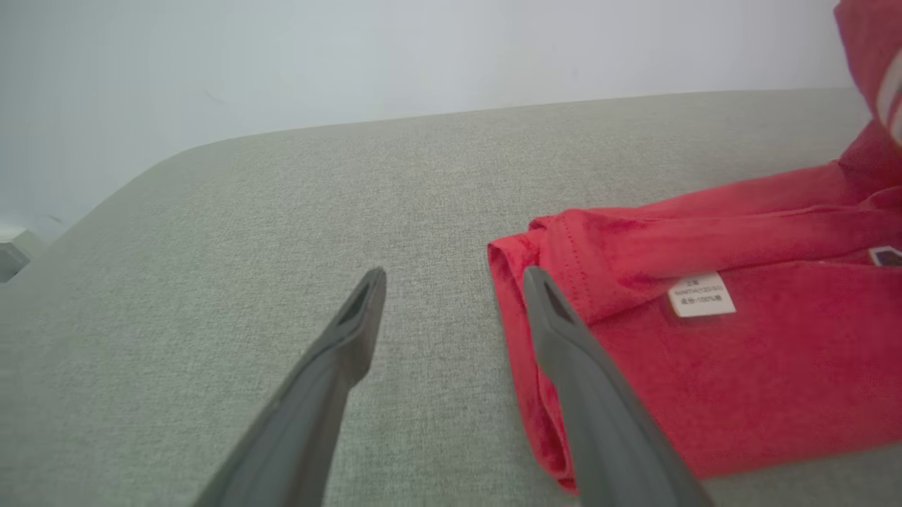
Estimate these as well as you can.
[request] How wide do my fingers need to spread to hold the small white label located at column 700, row 296? Roughly is fine. Reply in plain English.
[reply] From the image, the width of the small white label located at column 700, row 296 is estimated at 2 cm.
[request] Estimate the distance from the camera to the small white label located at column 700, row 296. Roughly is fine. Reply in plain English.
[reply] In camera coordinates, the small white label located at column 700, row 296 has a depth of 15 cm.
